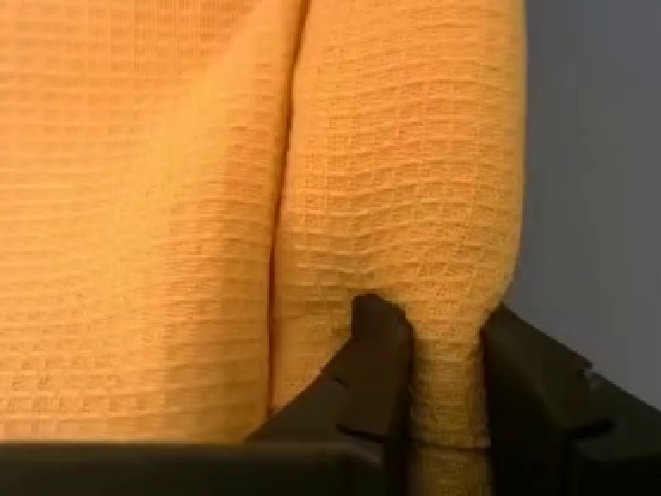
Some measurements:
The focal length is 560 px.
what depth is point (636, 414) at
Close to 60 millimetres.
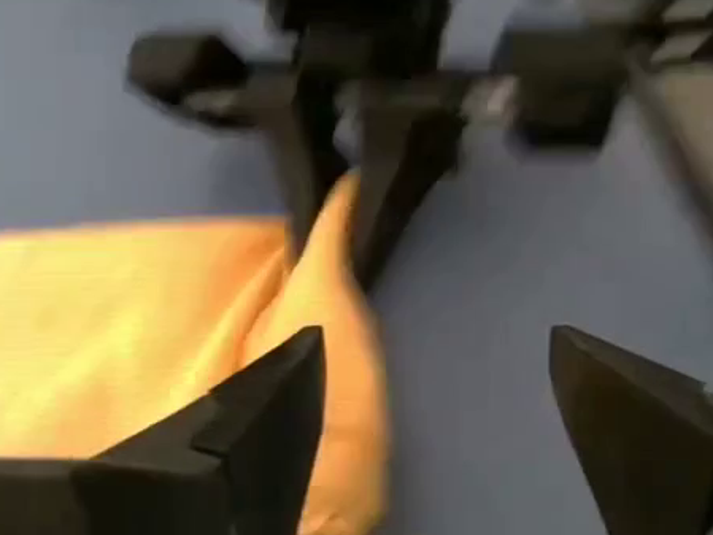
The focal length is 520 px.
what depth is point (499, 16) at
Close to 320 millimetres.
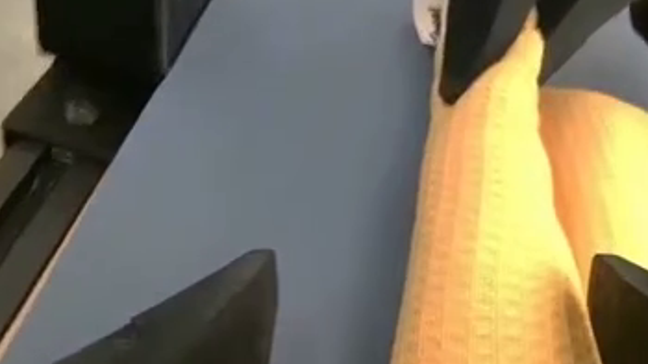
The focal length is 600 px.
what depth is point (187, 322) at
Close to 75 millimetres.
